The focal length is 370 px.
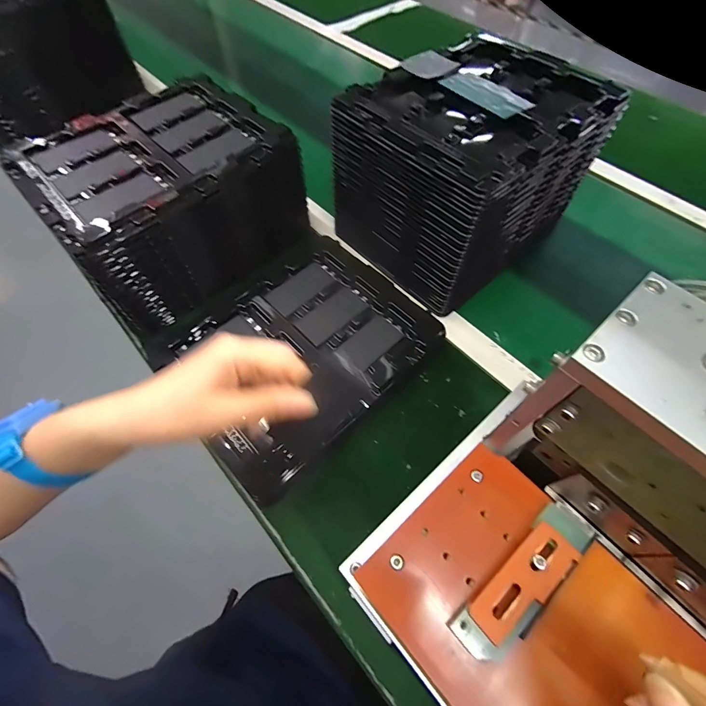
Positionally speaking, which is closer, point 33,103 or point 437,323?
point 437,323

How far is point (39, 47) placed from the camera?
0.624m

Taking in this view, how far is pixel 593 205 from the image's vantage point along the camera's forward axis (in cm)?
59.8

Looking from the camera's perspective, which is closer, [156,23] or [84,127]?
[84,127]

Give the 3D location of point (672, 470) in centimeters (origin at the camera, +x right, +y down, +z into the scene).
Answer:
(14.8, 5.5, 17.0)

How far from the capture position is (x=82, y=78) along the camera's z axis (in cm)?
69.1

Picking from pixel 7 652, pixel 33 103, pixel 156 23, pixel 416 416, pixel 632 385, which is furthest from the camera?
pixel 156 23

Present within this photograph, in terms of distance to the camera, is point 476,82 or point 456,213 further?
point 476,82

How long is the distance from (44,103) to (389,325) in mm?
804

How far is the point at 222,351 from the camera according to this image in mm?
239

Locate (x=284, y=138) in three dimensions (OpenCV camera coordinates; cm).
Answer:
(-8.0, -25.2, 42.9)

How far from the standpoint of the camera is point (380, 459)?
395mm

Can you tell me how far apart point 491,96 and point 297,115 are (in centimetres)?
103.1

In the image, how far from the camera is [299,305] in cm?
44.9

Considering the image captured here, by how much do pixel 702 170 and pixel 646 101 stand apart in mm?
174

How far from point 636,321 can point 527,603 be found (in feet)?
0.587

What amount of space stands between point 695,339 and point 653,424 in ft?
0.165

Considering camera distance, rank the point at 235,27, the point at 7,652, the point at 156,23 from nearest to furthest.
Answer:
the point at 7,652 → the point at 235,27 → the point at 156,23

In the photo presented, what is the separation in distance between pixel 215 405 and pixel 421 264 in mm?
308

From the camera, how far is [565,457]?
248mm

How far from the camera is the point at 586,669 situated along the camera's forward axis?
22.5 cm

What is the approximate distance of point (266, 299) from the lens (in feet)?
1.489

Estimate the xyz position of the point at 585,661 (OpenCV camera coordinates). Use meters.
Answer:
(0.144, 0.191, 0.227)
